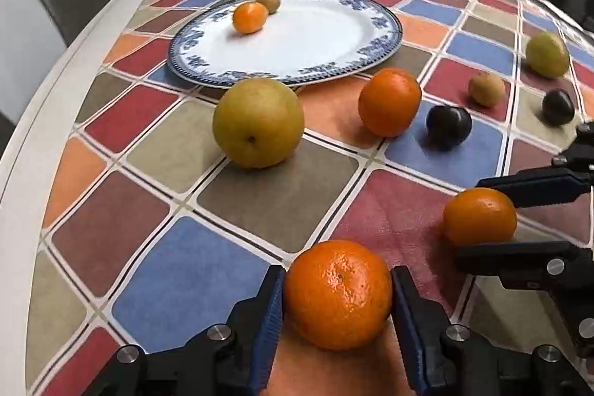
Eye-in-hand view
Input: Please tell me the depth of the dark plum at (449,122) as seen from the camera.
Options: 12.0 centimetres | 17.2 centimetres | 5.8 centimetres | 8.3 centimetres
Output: 17.2 centimetres
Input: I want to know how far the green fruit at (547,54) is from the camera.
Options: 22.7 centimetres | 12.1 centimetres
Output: 22.7 centimetres
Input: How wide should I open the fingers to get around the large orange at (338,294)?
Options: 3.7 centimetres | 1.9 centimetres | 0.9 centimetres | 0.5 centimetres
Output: 3.7 centimetres
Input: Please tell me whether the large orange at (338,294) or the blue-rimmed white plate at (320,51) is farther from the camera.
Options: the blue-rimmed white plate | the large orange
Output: the blue-rimmed white plate
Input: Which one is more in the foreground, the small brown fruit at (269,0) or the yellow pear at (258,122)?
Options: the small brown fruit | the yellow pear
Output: the yellow pear
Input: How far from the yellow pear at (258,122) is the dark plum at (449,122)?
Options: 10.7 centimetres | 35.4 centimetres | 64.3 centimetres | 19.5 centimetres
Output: 10.7 centimetres
